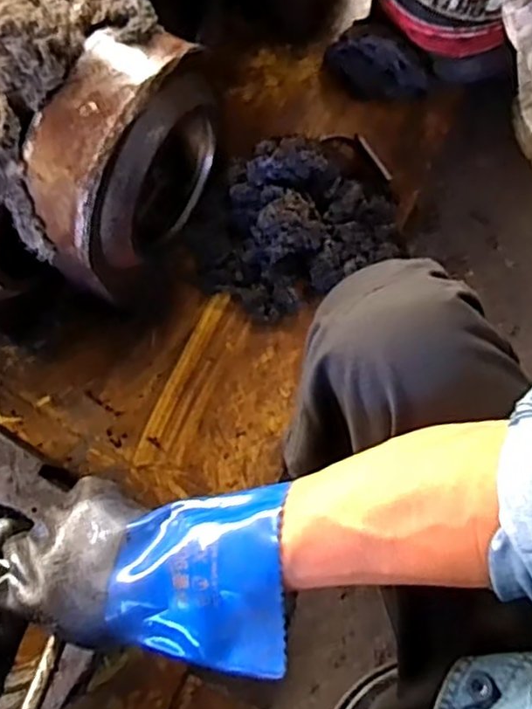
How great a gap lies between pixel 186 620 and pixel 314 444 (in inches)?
5.66

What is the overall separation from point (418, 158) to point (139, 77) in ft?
1.51

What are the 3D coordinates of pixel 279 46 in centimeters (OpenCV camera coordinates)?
(2.0, -48.4, 104.0)

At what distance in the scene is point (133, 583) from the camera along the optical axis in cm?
40.3

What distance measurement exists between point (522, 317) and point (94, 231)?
0.58 metres

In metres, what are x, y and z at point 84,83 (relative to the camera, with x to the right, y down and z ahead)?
(-0.185, -0.276, 0.671)

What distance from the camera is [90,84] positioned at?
0.67 meters

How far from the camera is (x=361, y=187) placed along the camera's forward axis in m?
0.92

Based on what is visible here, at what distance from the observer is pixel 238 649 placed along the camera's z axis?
15.70 inches

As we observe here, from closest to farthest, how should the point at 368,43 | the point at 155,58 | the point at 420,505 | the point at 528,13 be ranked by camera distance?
the point at 420,505, the point at 155,58, the point at 528,13, the point at 368,43

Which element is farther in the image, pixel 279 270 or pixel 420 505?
pixel 279 270

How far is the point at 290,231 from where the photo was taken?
2.907ft

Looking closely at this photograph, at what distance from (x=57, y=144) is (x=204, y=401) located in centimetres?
37.8

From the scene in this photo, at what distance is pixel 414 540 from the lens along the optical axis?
1.238ft

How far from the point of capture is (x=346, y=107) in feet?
3.29

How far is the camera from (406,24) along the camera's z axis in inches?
37.59

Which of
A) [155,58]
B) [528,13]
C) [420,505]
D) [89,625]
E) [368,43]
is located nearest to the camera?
[420,505]

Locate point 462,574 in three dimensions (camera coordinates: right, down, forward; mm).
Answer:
(111, 124, 374)

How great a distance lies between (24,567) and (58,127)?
0.44 m

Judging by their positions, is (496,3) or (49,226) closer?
(49,226)

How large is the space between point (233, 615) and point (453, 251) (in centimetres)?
69.3

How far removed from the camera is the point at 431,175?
0.98 metres

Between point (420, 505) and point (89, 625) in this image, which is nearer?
point (420, 505)
